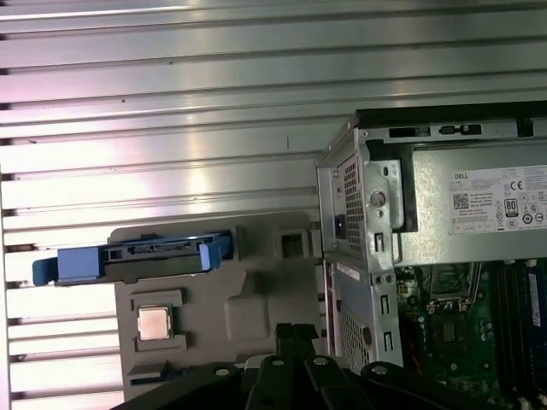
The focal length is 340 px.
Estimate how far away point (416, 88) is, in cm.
39.2
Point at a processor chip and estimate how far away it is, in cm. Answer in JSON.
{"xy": [155, 318], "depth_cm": 35.2}
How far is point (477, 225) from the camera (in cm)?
22.3
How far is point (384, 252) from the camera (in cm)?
20.8
